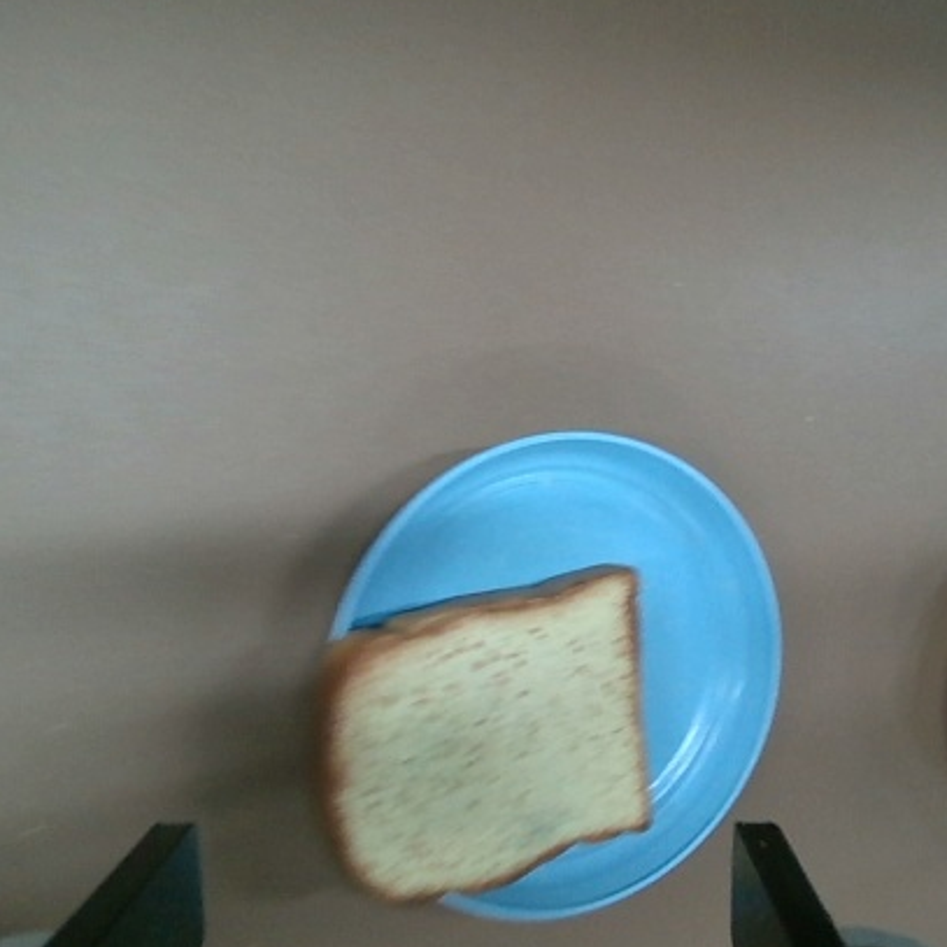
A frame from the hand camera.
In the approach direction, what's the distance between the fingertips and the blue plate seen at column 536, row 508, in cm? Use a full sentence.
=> The gripper's remaining advance to be level with the blue plate seen at column 536, row 508 is 21.3 cm.
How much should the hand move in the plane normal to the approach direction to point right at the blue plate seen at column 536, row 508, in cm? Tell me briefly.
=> Go 1.4 cm to the right and 4.1 cm up.
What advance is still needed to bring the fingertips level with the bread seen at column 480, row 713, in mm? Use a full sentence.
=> To be level with the bread seen at column 480, row 713, the gripper must still advance 167 mm.
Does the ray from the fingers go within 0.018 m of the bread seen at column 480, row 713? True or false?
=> False.
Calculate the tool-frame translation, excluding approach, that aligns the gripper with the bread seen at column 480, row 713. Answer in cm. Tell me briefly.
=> Shift 0.7 cm to the left and 3.1 cm down.
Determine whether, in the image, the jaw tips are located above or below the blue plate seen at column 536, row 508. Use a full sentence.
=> The jaw tips appear below the blue plate seen at column 536, row 508 in the image.
